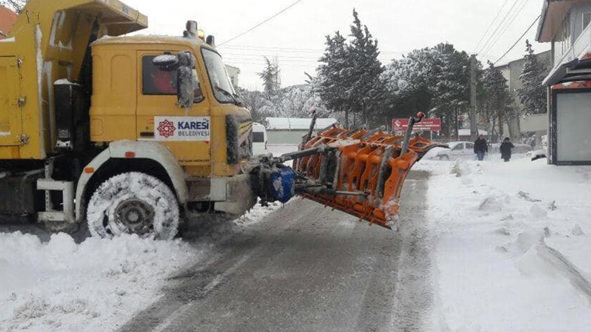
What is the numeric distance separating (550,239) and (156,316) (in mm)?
5050

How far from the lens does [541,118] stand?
128 feet

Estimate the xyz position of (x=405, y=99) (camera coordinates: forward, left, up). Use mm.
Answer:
(43297, -8677, 5240)

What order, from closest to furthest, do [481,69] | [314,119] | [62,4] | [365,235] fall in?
1. [62,4]
2. [365,235]
3. [314,119]
4. [481,69]

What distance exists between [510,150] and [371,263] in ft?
63.8

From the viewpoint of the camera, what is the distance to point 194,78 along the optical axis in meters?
6.94

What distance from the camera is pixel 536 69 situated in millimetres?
53705

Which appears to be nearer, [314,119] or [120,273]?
[120,273]

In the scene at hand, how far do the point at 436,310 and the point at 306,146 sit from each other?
501 cm

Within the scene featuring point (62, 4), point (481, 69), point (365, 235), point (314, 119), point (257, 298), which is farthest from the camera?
point (481, 69)

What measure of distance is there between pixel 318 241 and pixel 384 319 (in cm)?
317

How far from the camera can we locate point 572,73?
50.1 feet

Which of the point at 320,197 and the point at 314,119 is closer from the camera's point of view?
the point at 320,197

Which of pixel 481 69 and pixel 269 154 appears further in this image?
pixel 481 69

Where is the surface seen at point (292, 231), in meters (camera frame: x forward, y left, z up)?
(8.66, 0.05, -1.03)

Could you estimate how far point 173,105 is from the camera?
696cm

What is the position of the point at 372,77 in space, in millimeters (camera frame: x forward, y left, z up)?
(38814, -5439, 6255)

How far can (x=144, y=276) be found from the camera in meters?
5.86

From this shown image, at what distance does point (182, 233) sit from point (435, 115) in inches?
1487

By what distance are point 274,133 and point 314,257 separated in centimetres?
3709

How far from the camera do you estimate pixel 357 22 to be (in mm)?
39477

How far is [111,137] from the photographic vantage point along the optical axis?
6946 mm

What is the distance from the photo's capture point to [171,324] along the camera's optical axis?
4.62m
